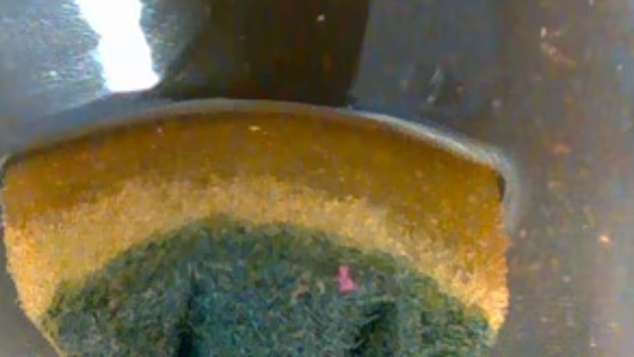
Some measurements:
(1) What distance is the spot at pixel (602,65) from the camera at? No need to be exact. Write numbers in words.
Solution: three inches
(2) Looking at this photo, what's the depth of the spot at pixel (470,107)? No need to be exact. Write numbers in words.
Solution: three inches
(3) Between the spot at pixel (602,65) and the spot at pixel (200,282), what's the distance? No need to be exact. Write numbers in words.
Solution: two inches
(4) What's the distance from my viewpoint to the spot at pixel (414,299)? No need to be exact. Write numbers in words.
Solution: three inches
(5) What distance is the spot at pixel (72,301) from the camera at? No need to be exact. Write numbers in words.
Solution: three inches
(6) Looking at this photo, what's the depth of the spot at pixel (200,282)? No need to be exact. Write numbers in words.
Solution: three inches
